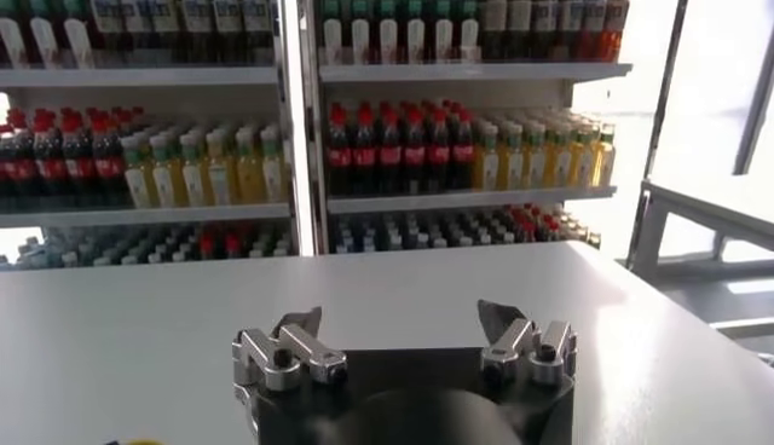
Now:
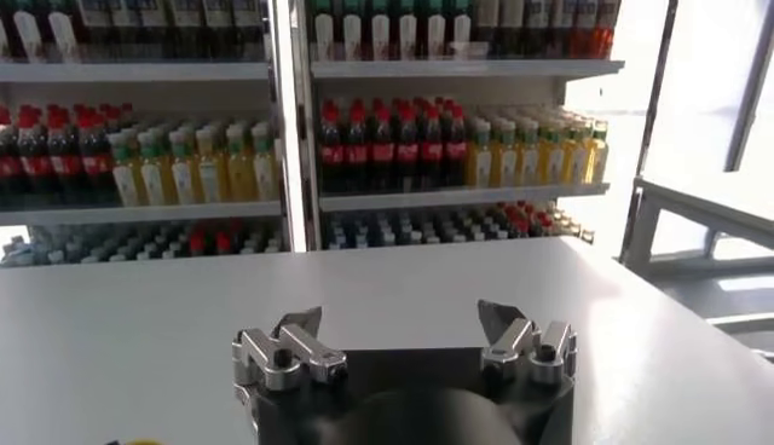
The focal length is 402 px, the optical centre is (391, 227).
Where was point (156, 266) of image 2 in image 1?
[166, 269]
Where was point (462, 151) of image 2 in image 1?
[469, 154]
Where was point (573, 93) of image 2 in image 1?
[581, 96]
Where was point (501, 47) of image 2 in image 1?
[508, 51]
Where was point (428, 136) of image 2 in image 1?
[435, 139]
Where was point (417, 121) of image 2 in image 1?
[425, 124]
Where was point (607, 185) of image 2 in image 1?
[614, 188]
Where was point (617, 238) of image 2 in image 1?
[624, 241]
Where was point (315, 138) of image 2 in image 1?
[322, 141]
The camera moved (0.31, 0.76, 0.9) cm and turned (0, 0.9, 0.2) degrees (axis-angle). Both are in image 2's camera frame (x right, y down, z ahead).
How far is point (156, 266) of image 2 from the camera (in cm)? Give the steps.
In image 1: (166, 269)
Lens distortion: small
Without the rotation = (166, 269) rotated by (0, -0.9, -0.2) degrees = (158, 270)
Parallax in y = 270 − 266 = 4 px, too small to triangulate
Estimated depth ≈ 57.9 cm
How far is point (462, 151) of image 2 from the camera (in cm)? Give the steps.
In image 1: (469, 154)
Lens distortion: small
Without the rotation = (469, 154) rotated by (0, -0.9, -0.2) degrees = (462, 154)
Parallax in y = 154 − 151 = 3 px, too small to triangulate
Estimated depth ≈ 116.2 cm
